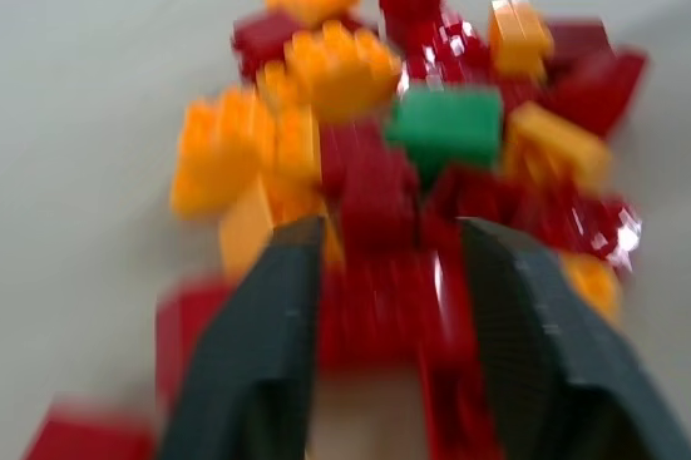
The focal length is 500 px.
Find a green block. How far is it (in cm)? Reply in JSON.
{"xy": [442, 125], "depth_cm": 18.2}
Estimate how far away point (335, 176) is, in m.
0.17
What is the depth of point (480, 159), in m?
0.18
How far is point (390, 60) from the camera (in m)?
0.22
